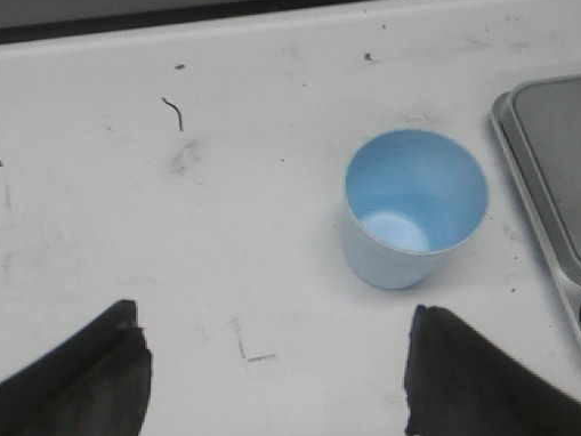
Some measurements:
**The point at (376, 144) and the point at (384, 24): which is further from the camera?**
point at (384, 24)

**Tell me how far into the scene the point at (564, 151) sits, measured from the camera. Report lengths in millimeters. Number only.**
356

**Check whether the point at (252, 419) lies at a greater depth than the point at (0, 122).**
no

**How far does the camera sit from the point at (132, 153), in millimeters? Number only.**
394

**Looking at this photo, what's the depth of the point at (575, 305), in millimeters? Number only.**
328

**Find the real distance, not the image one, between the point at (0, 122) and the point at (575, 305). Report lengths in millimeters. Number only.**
399

